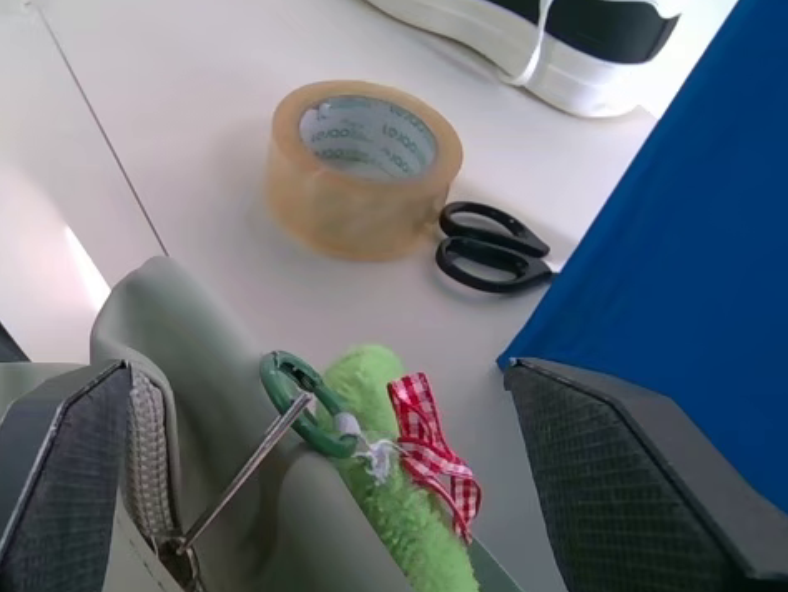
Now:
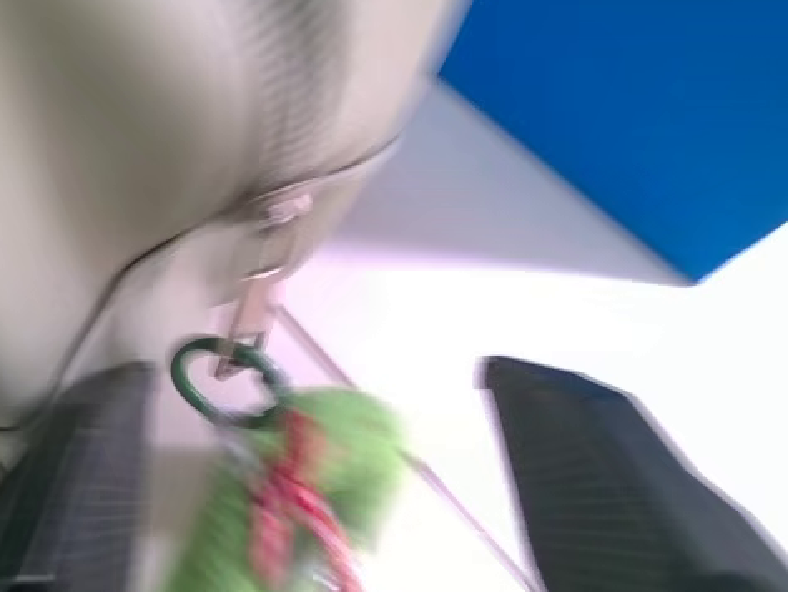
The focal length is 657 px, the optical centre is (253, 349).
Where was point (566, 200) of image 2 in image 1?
out of view
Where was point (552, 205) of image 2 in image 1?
out of view
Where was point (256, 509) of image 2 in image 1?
moved
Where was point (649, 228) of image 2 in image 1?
out of view
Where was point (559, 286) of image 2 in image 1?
out of view
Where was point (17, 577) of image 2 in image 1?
on the gripper
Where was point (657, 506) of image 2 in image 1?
on the gripper
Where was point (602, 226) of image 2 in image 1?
out of view
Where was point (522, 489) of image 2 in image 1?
on the gripper
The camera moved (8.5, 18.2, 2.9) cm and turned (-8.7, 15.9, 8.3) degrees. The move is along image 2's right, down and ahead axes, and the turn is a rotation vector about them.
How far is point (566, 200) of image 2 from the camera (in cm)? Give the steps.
Same point in image 1: out of view, so can't triangulate
Estimated depth ≈ 25.2 cm
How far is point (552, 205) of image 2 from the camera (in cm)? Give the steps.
Same point in image 1: out of view, so can't triangulate
Estimated depth ≈ 24.9 cm
